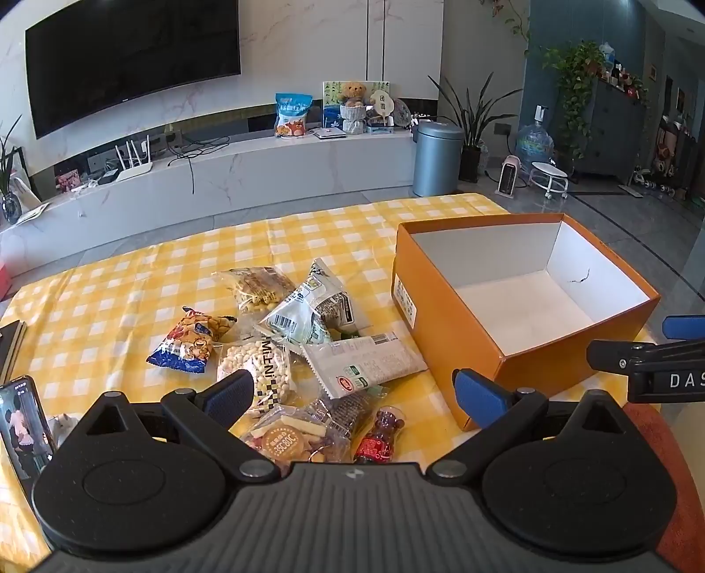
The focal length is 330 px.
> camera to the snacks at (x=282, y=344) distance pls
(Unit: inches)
13.5 in
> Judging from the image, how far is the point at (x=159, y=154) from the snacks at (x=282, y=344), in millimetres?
1592 mm
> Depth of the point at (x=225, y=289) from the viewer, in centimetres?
44.7 cm
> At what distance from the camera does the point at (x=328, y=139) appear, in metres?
1.483 m
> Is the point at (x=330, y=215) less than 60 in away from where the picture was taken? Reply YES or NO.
YES
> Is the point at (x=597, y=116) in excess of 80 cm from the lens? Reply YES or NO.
YES
